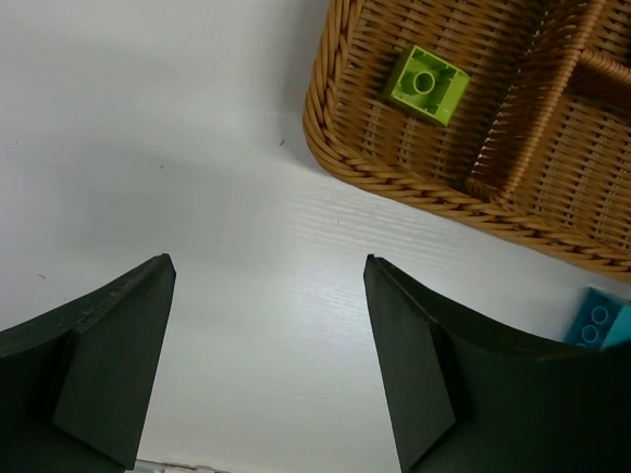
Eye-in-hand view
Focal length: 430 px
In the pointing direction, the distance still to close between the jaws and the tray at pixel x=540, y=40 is 16.2 cm.
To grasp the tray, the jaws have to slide right.
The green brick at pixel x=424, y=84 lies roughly 16.9 cm from the fingertips.
